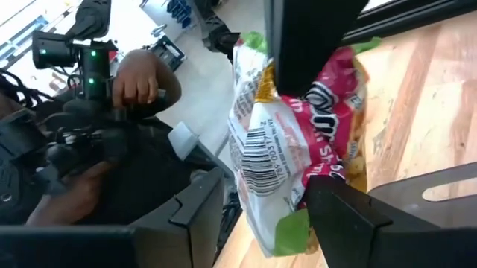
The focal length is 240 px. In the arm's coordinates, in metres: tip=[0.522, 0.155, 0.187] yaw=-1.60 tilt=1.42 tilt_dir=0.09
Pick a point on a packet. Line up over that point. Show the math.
Packet: at (276, 149)
Spot straight below the gripper: (262, 176)
Gap right in the image ≈ 0.015 m
Gap up in the image ≈ -0.009 m, ignoring height (the point only appears above the landing spot because of the viewpoint)
Image right, in the arm's axes = (cos(yaw), sin(yaw)) = (cos(-1.60), sin(-1.60)) = (-0.029, -1.000)
Image up, in the arm's axes = (-sin(yaw), cos(yaw)) = (1.000, -0.029)
Move = gap right × image right + gap up × image up = 0.015 × (-0.029, -1.000) + (-0.009) × (1.000, -0.029) = (-0.009, -0.015) m
Target = tip + move = (0.522, 0.155) + (-0.009, -0.015) = (0.513, 0.140) m
Length of the move = √((-0.009)² + (-0.015)²) = 0.017 m
Lined up before the move (within 0.02 m)? 0.017 < 0.02, so yes
